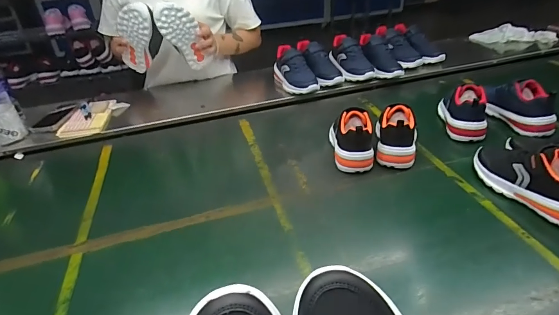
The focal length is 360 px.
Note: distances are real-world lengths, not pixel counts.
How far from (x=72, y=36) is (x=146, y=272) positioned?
171.6cm

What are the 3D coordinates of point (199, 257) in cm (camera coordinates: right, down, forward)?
(-13.4, 16.7, 60.2)

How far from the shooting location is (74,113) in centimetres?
102.0

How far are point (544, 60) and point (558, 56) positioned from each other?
0.150ft

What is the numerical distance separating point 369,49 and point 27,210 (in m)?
1.12

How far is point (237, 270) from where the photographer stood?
569 millimetres

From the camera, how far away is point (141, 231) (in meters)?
0.64

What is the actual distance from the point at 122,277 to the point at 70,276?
89 mm

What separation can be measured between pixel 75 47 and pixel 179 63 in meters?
1.06

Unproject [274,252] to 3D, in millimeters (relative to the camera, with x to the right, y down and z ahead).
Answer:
(-8, 155, 590)

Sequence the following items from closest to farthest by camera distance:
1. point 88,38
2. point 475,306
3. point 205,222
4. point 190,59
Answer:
point 475,306
point 205,222
point 190,59
point 88,38

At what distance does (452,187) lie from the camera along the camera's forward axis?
2.270ft

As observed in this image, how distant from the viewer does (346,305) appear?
0.24 m

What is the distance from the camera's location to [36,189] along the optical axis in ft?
3.45

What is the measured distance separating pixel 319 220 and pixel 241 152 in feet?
1.65

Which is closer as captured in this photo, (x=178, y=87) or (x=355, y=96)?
(x=355, y=96)

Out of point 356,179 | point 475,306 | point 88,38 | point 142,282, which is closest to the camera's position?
point 475,306

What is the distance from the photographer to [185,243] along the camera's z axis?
24.71 inches

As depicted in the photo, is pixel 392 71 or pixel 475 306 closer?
pixel 475 306

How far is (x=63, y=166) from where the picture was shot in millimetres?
1102

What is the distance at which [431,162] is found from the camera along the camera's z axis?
77.1 cm

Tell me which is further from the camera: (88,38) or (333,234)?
(88,38)

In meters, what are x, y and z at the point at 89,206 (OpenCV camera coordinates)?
(-0.381, 0.097, 0.722)
